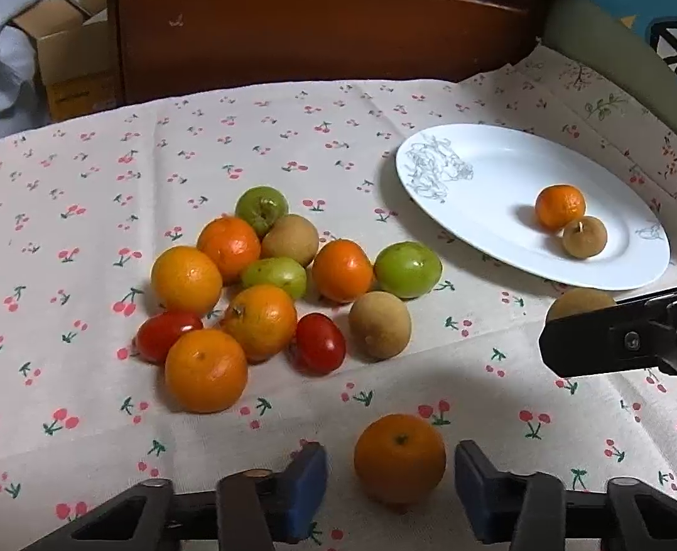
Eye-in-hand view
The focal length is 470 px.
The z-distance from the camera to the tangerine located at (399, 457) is 5.6in.
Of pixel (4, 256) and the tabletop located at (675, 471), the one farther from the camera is pixel (4, 256).
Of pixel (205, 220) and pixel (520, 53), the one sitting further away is pixel (520, 53).
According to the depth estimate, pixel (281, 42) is 17.3in from the camera.
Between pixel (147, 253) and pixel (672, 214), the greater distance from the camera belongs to pixel (672, 214).
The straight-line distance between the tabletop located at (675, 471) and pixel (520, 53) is 18.5in.
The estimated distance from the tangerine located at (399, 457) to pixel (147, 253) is 7.0in.
